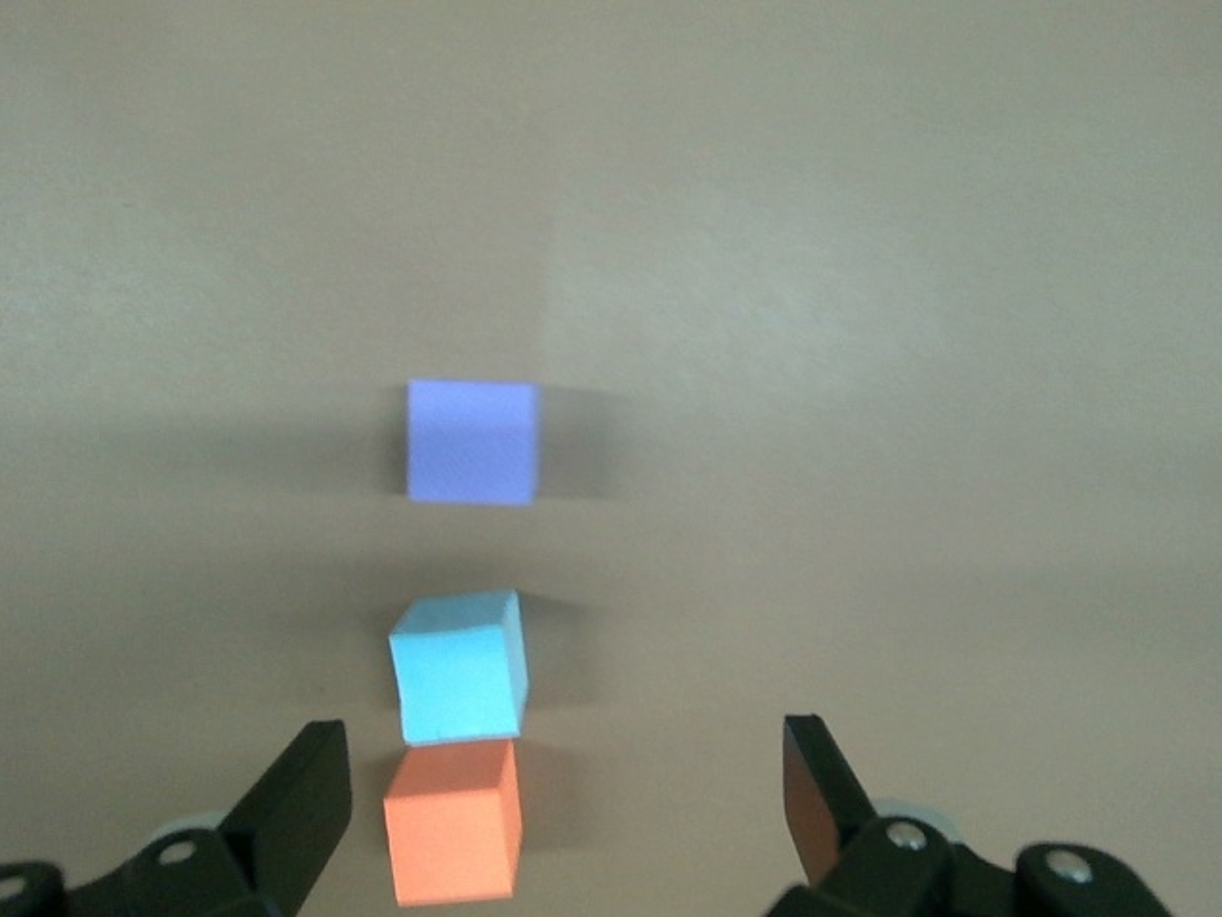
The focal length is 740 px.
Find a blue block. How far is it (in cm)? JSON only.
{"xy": [472, 430], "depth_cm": 35.9}
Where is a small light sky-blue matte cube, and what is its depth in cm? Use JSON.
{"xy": [455, 644], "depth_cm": 37.3}
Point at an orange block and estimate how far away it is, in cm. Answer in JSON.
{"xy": [451, 803], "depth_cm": 38.7}
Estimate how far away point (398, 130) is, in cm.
39.7
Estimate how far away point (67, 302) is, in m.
0.401
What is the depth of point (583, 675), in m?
0.440
